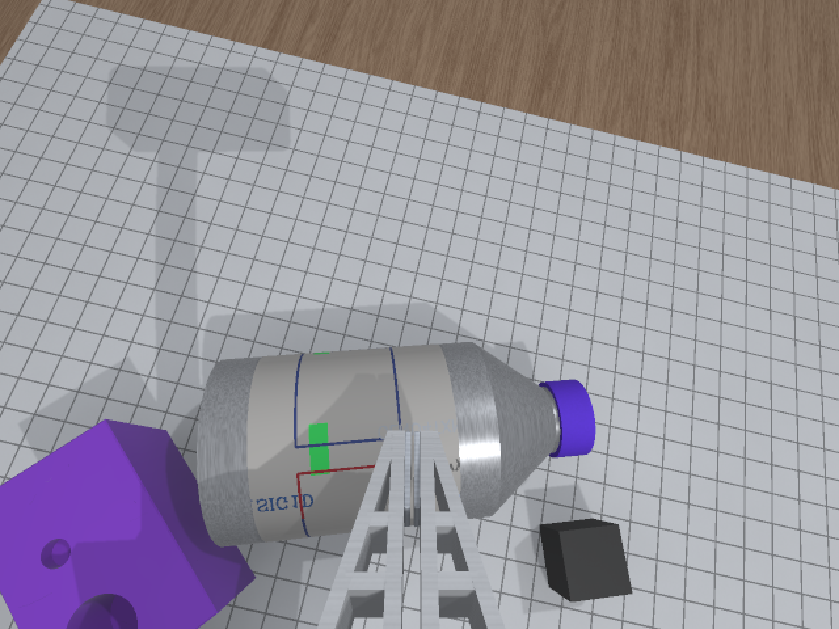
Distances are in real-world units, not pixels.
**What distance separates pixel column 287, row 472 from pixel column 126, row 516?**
5.6 centimetres

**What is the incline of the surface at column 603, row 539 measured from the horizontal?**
0 deg

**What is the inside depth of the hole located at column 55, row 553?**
0.6 centimetres

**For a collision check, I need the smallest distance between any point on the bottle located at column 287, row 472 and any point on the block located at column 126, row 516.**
0.6 centimetres

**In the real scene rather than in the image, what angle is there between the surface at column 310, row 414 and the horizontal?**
11 deg

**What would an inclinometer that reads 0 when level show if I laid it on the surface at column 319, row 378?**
35 deg

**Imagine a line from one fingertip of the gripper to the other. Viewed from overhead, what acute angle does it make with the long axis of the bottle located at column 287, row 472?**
6 deg

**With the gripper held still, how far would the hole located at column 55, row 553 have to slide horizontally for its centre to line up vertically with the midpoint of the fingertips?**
11.3 centimetres

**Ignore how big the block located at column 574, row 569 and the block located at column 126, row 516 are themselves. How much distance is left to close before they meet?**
12.1 centimetres

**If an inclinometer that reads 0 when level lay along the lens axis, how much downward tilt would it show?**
72 deg

